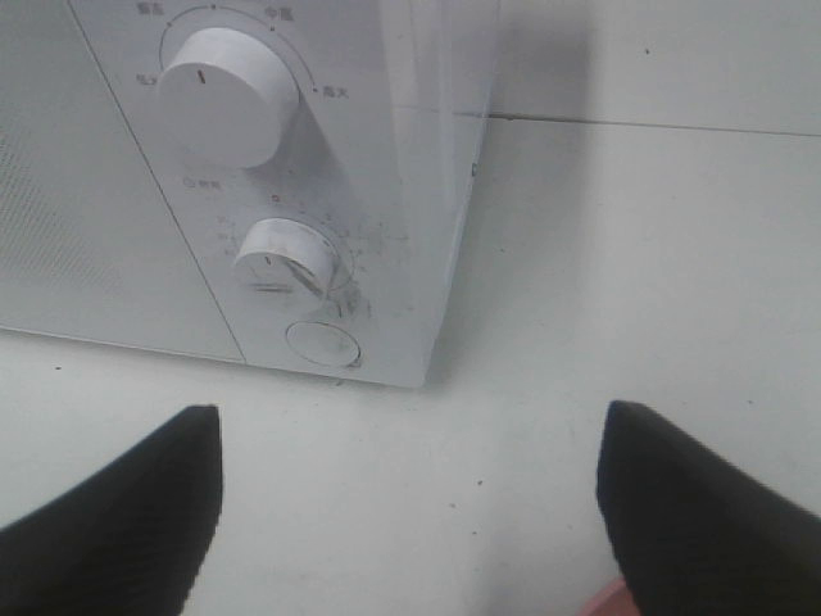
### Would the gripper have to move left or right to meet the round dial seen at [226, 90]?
It's left for the round dial seen at [226, 90].

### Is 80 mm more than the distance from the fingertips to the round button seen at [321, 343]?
No.

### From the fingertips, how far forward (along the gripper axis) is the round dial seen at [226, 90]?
About 82 mm, forward only.

